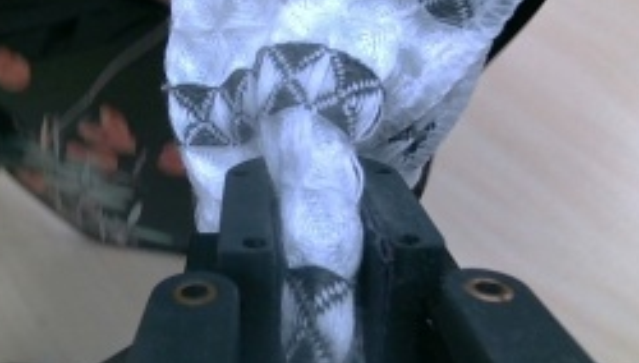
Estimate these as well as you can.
[INFO] nearest to cam (the gathered wad at x=318, y=182|point x=62, y=77): the gathered wad at x=318, y=182
[INFO] point x=290, y=223 depth value: 0.087 metres
[INFO] sensor-to-point x=116, y=259 distance: 0.274 metres
[INFO] point x=249, y=164 depth (from camera): 0.100 metres
[INFO] true distance point x=469, y=272 to the gathered wad at x=318, y=182: 0.026 metres
[INFO] excess range of point x=108, y=182 relative to point x=469, y=272: 0.154 metres
[INFO] range point x=116, y=259 to point x=249, y=164: 0.201 metres
